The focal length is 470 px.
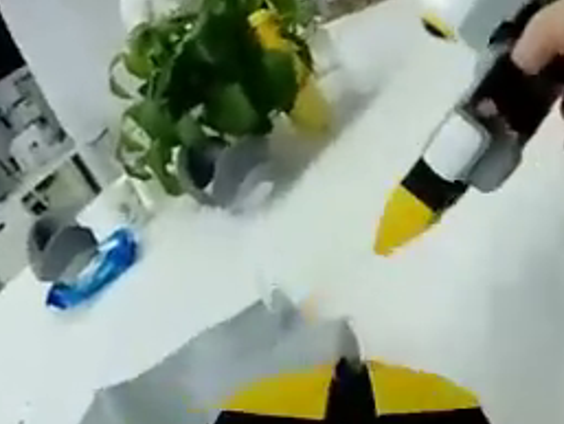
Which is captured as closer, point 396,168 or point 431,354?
point 431,354

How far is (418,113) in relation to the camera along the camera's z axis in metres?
0.592

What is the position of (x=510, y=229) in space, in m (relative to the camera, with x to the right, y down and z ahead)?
(0.172, 0.017, 0.324)

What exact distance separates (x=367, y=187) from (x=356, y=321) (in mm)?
196

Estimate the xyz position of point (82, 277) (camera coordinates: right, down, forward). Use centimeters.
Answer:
(-30.2, 10.4, 64.9)

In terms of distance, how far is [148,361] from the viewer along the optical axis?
43.6cm

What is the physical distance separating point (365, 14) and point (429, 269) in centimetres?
142.0

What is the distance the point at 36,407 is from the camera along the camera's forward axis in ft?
1.521

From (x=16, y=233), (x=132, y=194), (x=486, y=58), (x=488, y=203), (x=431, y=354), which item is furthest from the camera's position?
(x=16, y=233)

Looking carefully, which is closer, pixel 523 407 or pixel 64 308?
pixel 523 407

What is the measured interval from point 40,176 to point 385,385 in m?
3.191

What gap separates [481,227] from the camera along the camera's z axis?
13.61 inches

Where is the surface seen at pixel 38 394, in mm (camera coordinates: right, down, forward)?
(-307, 229, 485)

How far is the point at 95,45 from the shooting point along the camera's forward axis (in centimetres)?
306.2

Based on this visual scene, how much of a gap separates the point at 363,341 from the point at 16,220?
9.016ft

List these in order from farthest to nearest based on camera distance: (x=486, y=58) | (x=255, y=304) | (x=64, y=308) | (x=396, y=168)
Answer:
1. (x=64, y=308)
2. (x=396, y=168)
3. (x=255, y=304)
4. (x=486, y=58)

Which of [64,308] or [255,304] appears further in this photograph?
[64,308]

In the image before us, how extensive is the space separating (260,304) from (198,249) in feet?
0.684

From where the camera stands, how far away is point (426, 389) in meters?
0.094

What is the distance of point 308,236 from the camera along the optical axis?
1.577 ft

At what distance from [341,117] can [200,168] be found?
0.784 ft

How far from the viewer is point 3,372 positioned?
0.590m

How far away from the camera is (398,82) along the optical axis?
740 mm
